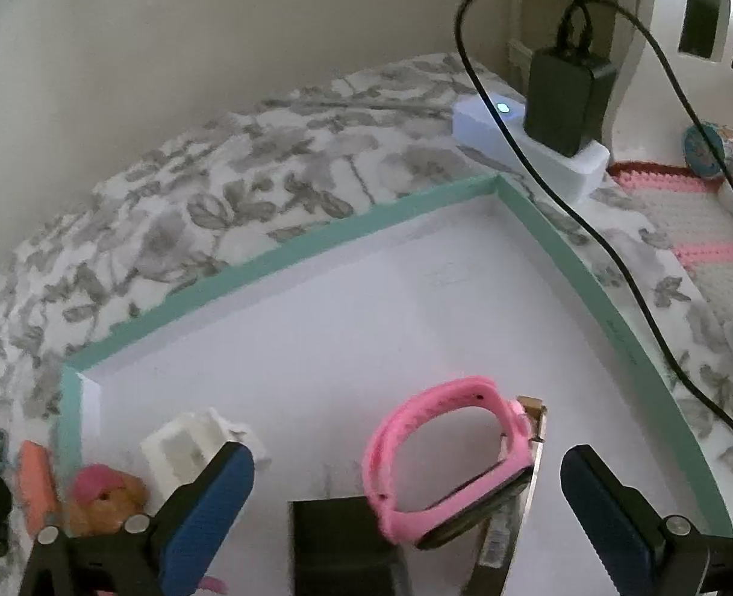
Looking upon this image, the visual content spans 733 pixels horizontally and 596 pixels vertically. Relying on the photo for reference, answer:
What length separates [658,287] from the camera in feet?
0.541

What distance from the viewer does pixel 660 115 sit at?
20.6 centimetres

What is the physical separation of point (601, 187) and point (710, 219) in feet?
0.374

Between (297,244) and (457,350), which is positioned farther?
(297,244)

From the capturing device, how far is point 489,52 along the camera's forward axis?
16.08 inches

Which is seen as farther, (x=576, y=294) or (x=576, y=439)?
(x=576, y=294)

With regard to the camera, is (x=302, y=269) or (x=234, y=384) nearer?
(x=234, y=384)

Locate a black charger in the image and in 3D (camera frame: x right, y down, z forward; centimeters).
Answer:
(346, 563), at (-0.9, 8.6, 9.9)

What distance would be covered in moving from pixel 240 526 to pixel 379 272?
144 millimetres

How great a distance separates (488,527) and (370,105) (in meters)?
0.336

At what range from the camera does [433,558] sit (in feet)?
0.383

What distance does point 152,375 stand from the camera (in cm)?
19.0

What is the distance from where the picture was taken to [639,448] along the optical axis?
120 mm

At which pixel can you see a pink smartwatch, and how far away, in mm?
(445, 470), 137 mm

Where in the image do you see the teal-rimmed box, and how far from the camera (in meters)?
(289,261), 0.191 meters

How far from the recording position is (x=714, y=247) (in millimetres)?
185

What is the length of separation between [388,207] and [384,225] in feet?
0.035

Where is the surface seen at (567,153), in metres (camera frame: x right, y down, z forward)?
(0.121, -0.094, 0.194)

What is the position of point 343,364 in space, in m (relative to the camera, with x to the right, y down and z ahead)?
(-0.011, 0.031, 0.172)

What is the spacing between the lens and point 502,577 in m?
0.092
